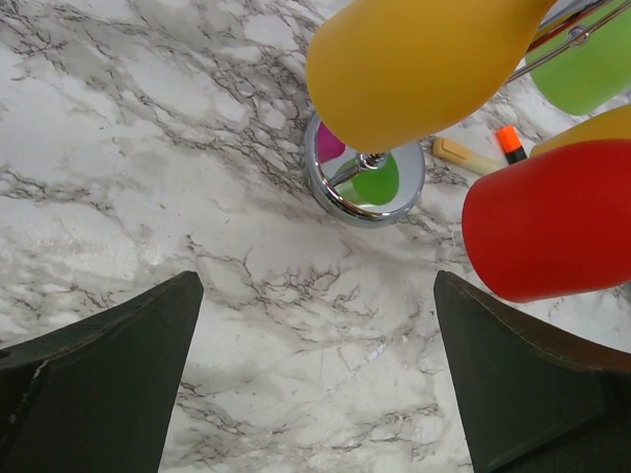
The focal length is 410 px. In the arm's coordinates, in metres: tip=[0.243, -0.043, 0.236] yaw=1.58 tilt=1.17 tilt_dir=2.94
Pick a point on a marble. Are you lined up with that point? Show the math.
Marble: pixel (156, 109)
Where the gripper would land, going straight down: (208, 307)
Gap right in the image ≈ -0.058 m
Gap up in the image ≈ 0.172 m
Image right, in the arm's axes = (cos(yaw), sin(yaw)) = (cos(1.58), sin(1.58)) = (-0.009, 1.000)
Image up, in the arm's axes = (-sin(yaw), cos(yaw)) = (-1.000, -0.009)
Move = gap right · image right + gap up · image up = -0.058 · (-0.009, 1.000) + 0.172 · (-1.000, -0.009) = (-0.171, -0.060) m
New position = tip + move = (0.243, -0.043) + (-0.171, -0.060) = (0.072, -0.103) m
Distance to move = √((-0.171)² + (-0.060)²) = 0.181 m
Lined up (within 0.02 m)? 0.181 ≥ 0.02, so no
